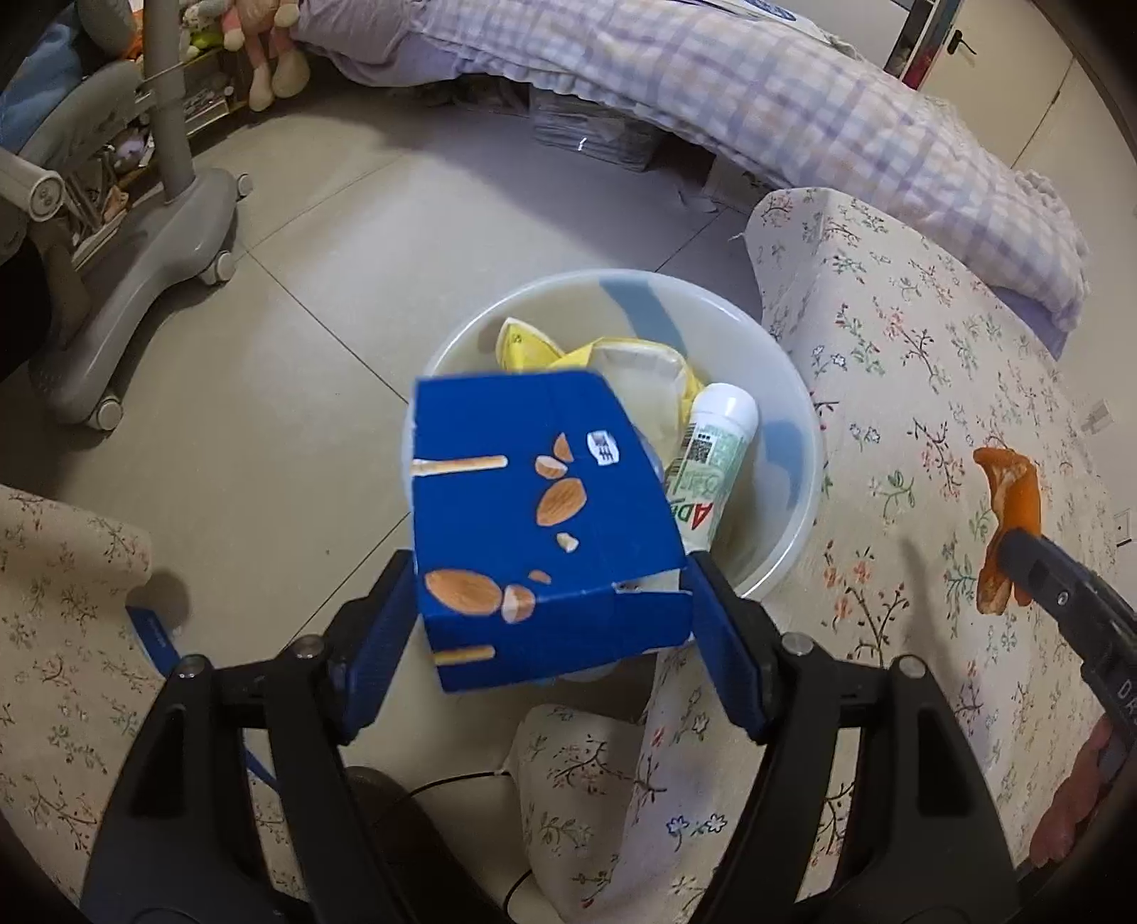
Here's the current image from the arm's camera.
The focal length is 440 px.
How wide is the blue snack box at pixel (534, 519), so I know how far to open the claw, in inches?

2.7 in

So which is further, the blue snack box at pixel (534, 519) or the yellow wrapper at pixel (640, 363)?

the yellow wrapper

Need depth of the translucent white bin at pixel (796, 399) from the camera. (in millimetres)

178 mm

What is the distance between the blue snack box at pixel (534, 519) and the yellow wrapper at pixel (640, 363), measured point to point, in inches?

4.6 in

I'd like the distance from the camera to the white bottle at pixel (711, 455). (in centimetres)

19.6 cm

